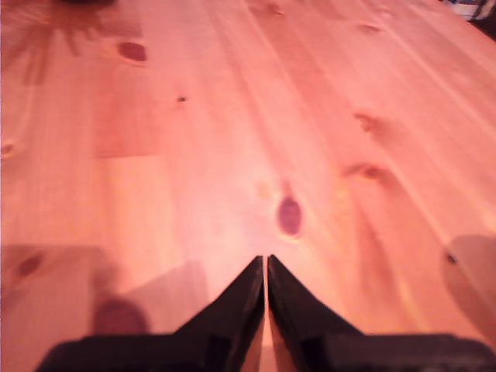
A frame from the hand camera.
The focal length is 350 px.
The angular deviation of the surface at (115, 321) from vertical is 90 deg.
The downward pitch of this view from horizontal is 47 deg.
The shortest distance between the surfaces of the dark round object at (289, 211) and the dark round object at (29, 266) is 14.7 centimetres.
